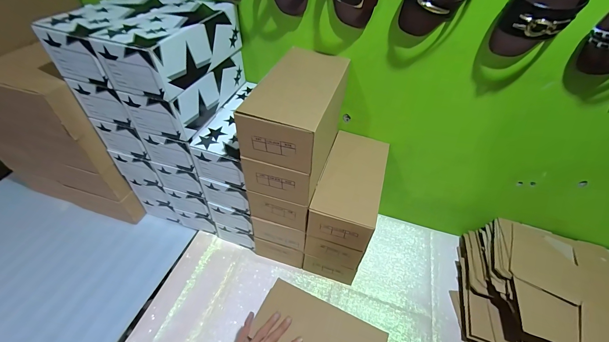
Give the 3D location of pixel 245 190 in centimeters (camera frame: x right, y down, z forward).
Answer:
(-13.0, 4.2, 60.2)

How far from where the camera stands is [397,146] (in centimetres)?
72.5

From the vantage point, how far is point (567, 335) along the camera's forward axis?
1.818 feet

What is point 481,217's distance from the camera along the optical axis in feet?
2.605

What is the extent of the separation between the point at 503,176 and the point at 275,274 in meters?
0.646

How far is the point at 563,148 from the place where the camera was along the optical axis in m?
0.591

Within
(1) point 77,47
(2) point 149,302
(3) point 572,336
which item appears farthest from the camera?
(2) point 149,302

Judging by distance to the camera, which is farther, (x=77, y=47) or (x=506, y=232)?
(x=506, y=232)

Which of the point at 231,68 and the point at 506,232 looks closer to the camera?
the point at 231,68

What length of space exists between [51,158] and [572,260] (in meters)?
1.355

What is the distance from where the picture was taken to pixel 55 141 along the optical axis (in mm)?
650

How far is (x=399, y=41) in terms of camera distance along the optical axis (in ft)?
1.773

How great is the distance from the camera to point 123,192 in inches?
29.98

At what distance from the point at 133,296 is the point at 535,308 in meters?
0.942

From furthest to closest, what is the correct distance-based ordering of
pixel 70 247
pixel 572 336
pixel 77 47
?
pixel 70 247, pixel 572 336, pixel 77 47

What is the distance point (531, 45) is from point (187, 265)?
3.026 feet

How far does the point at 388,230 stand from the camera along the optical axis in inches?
34.67

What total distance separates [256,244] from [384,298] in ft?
1.247

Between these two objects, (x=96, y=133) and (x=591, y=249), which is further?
(x=591, y=249)

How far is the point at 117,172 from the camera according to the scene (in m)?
0.715

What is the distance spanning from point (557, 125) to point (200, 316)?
91.8 cm

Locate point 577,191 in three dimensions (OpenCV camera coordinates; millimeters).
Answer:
(646, 49, 648)

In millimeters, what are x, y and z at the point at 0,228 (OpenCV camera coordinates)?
(-905, 172, 814)
